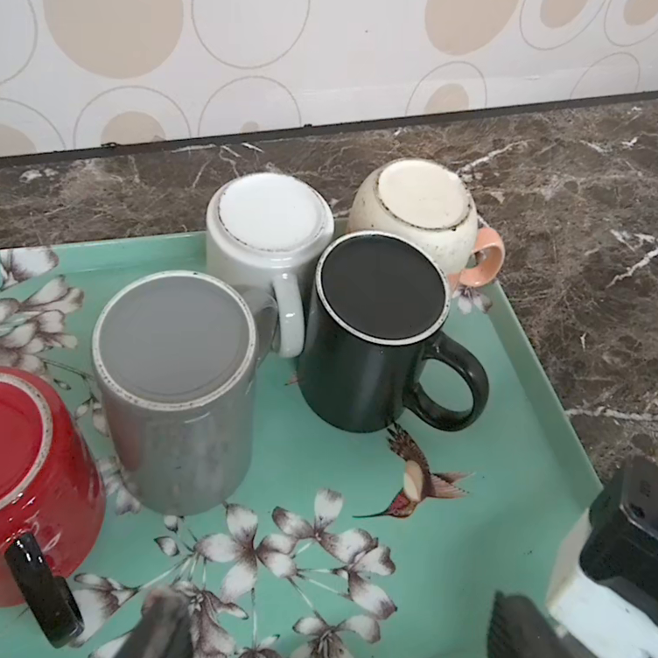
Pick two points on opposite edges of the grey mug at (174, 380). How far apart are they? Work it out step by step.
Actual size ≈ 12.6 cm
Edge pixels: (149, 507), (197, 272)
Size in the image = √((197 - 149)² + (507 - 272)²) = 240 px
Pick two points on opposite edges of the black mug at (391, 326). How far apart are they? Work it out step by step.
Actual size ≈ 11.2 cm
Edge pixels: (390, 234), (394, 422)
Size in the image = √((394 - 390)² + (422 - 234)²) = 188 px
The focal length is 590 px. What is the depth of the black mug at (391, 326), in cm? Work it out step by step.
Depth = focal length × actual size / size in the image = 590 × 11.2 / 188 = 35.1 cm
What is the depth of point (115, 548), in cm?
32.6
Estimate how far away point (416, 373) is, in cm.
35.1
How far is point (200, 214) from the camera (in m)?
0.485
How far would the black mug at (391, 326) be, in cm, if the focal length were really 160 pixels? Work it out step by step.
Depth = focal length × actual size / size in the image = 160 × 11.2 / 188 = 9.5 cm
